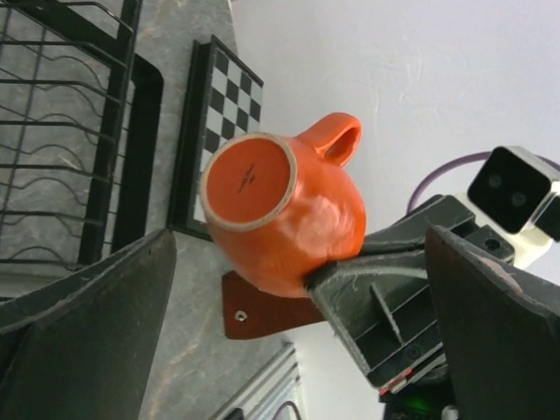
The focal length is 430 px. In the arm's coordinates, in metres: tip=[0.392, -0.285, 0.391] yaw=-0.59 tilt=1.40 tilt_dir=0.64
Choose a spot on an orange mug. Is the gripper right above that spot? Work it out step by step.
Orange mug: at (280, 198)
Spot straight below the gripper: (290, 236)
Error right in the image ≈ -0.009 m
Error up in the image ≈ 0.012 m
Image right, in the arm's axes = (cos(yaw), sin(yaw)) = (cos(-0.59), sin(-0.59)) = (0.831, -0.556)
Image up, in the arm's axes = (-sin(yaw), cos(yaw)) = (0.556, 0.831)
Move = error right * image right + error up * image up = -0.009 * (0.831, -0.556) + 0.012 * (0.556, 0.831) = (-0.001, 0.015) m
Goal = tip + move = (0.392, -0.285) + (-0.001, 0.015) = (0.391, -0.270) m
Length of the move = sqrt((-0.001)^2 + 0.015^2) = 0.015 m
Lined up (within 0.02 m)? 0.015 < 0.02, so yes
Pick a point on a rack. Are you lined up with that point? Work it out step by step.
Rack: at (16, 125)
Spot straight below the gripper: (290, 236)
Error right in the image ≈ 0.072 m (measured in the arm's xy plane; from this camera angle, the point appears left of the landing spot)
Error up in the image ≈ 0.151 m
Image right, in the arm's axes = (cos(yaw), sin(yaw)) = (cos(-0.59), sin(-0.59)) = (0.831, -0.556)
Image up, in the arm's axes = (-sin(yaw), cos(yaw)) = (0.556, 0.831)
Move = error right * image right + error up * image up = 0.072 * (0.831, -0.556) + 0.151 * (0.556, 0.831) = (0.144, 0.085) m
Goal = tip + move = (0.392, -0.285) + (0.144, 0.085) = (0.536, -0.200) m
Length of the move = sqrt(0.144^2 + 0.085^2) = 0.167 m
Lined up (within 0.02 m)? 0.167 >= 0.02, so no
